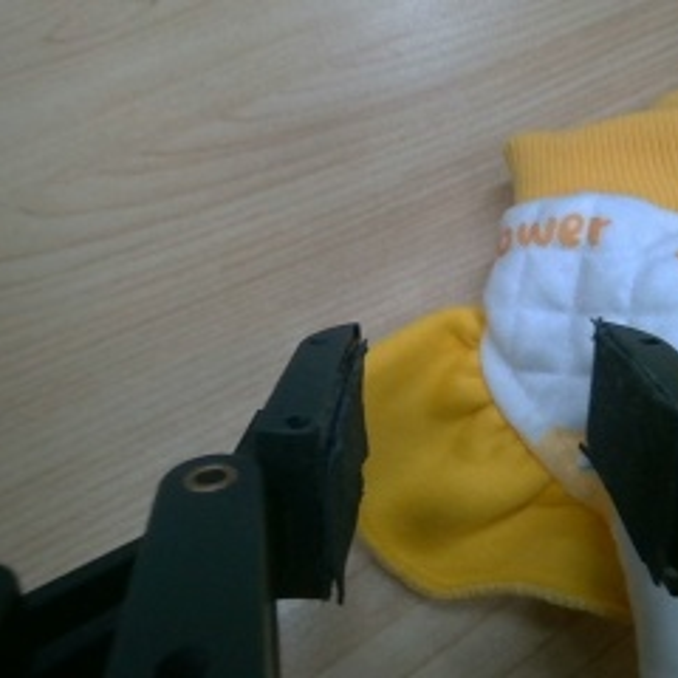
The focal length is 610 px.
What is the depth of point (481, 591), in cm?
11.0
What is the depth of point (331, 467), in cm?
7.3
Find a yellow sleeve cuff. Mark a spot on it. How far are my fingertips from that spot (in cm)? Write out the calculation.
Where the fingertips would meet: at (471, 374), depth: about 11.2 cm
Yellow sleeve cuff: at (459, 478), depth: about 11.0 cm
Forward = object depth - fingertip depth = 11.0 - 11.2 = -0.2 cm
Right of the fingertips: about -0.2 cm
Down from the fingertips: about 1.9 cm
Total distance = sqrt(forward^2 + right^2 + down^2) = sqrt((-0.2)^2 + (-0.2)^2 + 1.9^2) = 1.9 cm
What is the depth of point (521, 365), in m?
0.103
